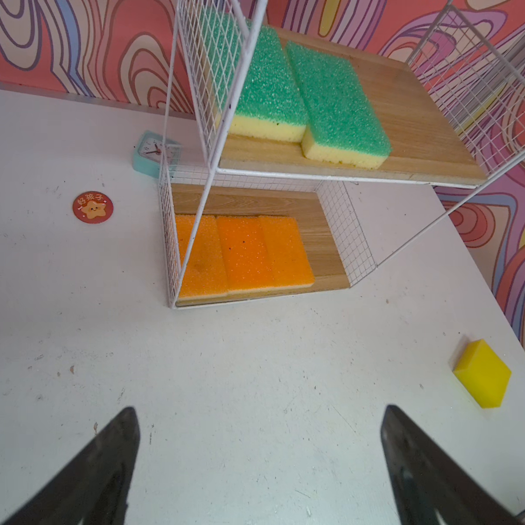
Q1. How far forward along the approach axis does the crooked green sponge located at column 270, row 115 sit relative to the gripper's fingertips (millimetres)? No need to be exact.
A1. approx. 162 mm

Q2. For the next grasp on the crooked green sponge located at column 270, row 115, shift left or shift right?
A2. right

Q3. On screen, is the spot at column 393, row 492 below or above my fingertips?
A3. below

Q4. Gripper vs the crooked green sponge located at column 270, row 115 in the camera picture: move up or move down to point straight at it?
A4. up

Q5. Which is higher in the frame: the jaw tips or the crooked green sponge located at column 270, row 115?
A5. the crooked green sponge located at column 270, row 115

